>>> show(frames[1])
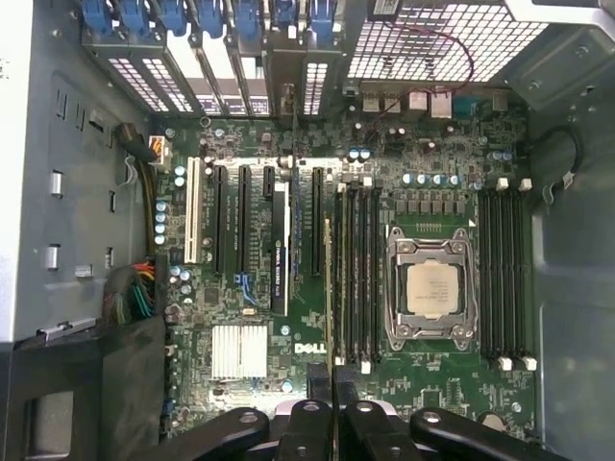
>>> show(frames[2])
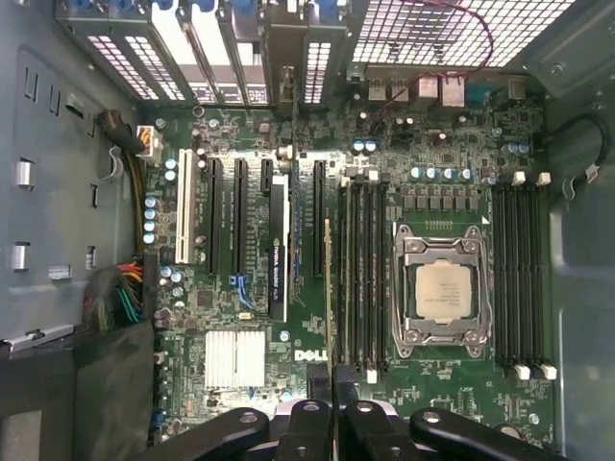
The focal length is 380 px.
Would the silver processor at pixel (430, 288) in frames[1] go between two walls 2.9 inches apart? yes
